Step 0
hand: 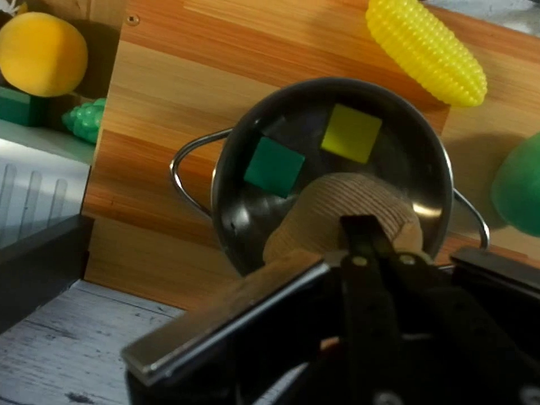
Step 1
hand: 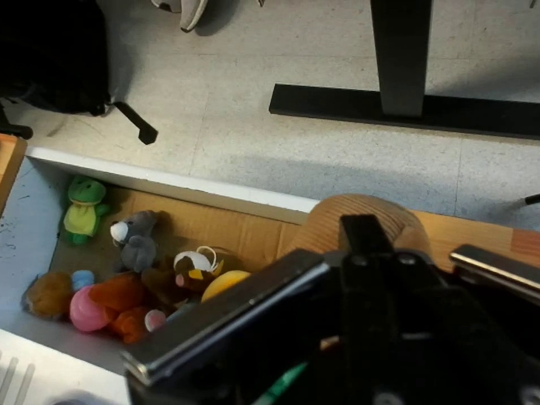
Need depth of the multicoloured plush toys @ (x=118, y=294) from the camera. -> 41 cm.
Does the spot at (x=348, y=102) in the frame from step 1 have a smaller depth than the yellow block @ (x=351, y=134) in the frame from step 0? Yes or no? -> No.
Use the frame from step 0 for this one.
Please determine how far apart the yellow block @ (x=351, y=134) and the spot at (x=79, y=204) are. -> 21 cm.
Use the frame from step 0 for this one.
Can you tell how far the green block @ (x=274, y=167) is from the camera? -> 23 cm.
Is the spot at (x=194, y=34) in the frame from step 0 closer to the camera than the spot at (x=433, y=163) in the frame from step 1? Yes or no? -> Yes.
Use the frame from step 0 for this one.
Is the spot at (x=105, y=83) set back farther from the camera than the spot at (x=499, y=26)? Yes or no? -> Yes.
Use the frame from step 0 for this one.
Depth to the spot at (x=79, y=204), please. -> 31 cm.
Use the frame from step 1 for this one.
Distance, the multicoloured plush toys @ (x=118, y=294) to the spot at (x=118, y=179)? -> 11 cm.
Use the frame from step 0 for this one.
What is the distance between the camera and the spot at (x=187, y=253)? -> 32 cm.
